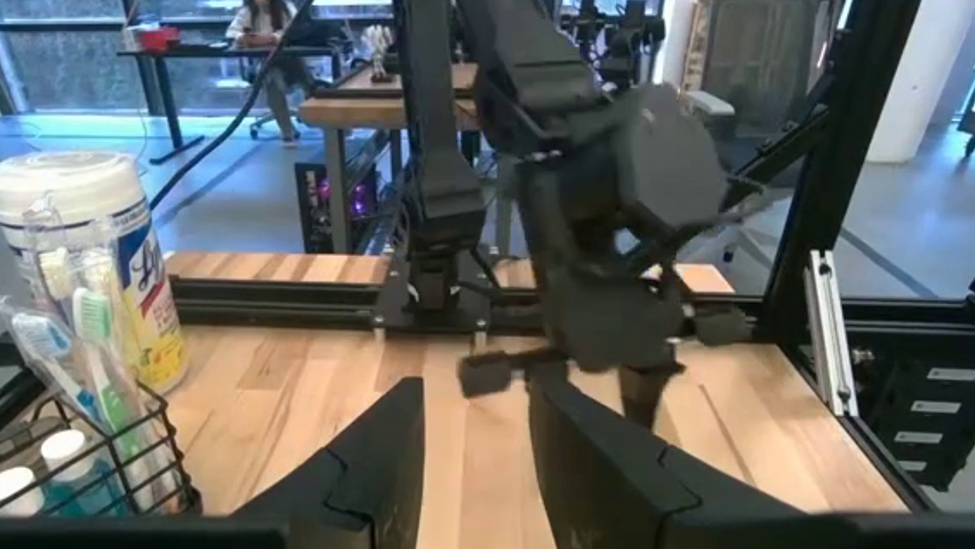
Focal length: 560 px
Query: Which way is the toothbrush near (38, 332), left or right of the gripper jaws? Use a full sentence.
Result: For alignment with the toothbrush near (38, 332), the direction of travel is left.
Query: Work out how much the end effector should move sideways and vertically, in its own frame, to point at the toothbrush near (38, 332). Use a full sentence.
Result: It's 20.9 cm left and 5.8 cm down in the gripper's frame.
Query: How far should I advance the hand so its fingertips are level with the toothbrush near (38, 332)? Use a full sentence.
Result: The axial distance from the jaws to the toothbrush near (38, 332) is 15.9 cm.
